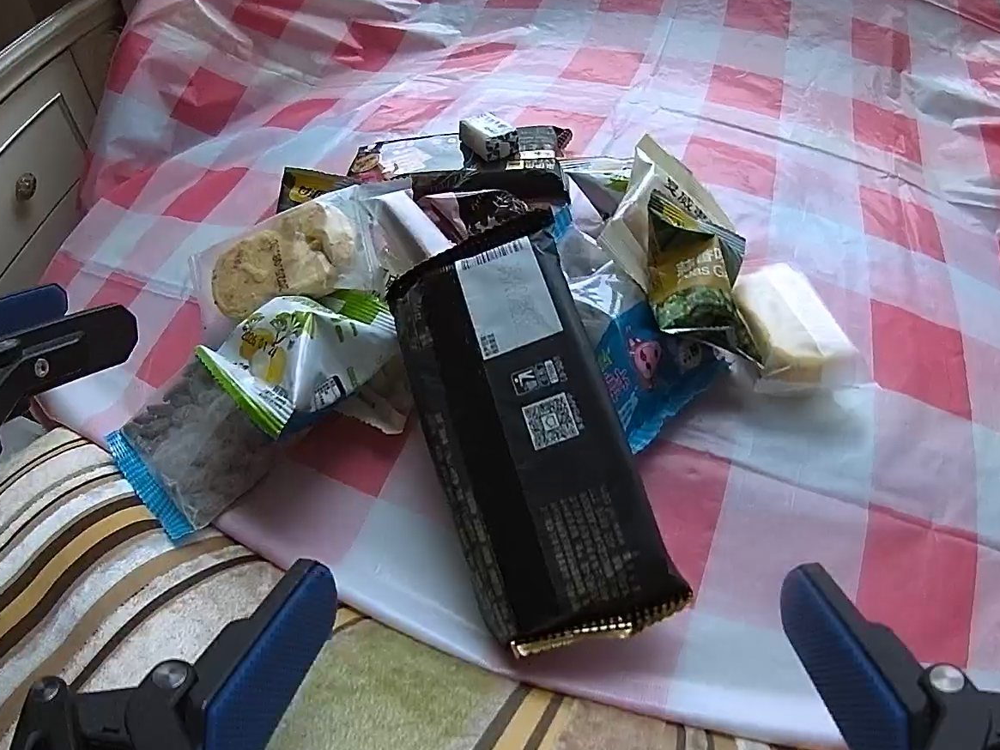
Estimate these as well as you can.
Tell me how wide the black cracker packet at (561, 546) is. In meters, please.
0.054 meters

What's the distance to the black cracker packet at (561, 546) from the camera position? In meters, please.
0.139 meters

